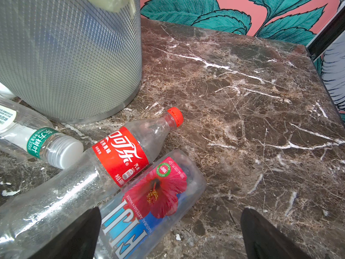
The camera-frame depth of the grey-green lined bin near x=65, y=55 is 15.7 centimetres.
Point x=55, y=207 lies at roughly 14.2 centimetres from the camera.
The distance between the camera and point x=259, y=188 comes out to 22.6 centimetres.
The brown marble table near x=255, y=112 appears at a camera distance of 29.8 centimetres.
